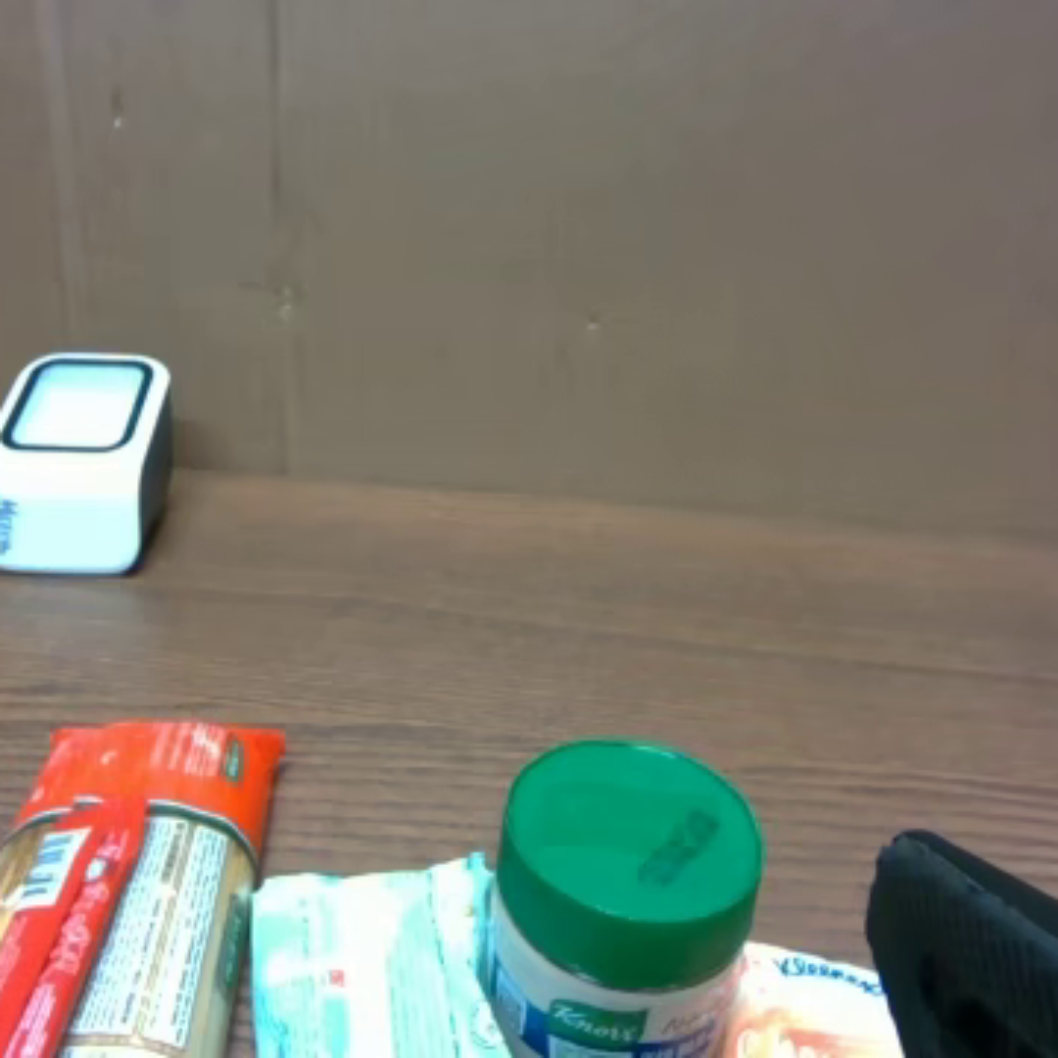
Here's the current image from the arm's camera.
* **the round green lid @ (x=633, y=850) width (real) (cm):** 6.2
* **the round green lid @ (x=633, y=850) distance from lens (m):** 0.232
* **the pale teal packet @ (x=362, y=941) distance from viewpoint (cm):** 27.7
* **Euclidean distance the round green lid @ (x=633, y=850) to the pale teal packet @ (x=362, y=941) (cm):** 9.2
